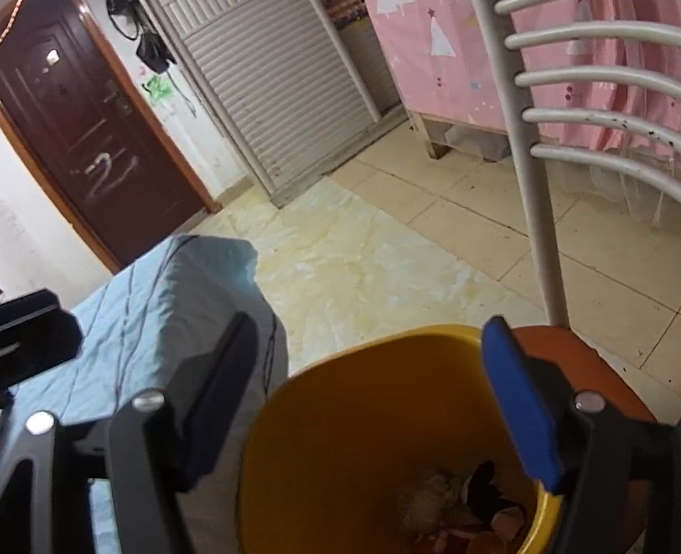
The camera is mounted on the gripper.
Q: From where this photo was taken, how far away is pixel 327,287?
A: 59.2 inches.
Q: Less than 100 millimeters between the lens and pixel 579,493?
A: Yes.
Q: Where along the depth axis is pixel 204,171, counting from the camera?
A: 99.1 inches.
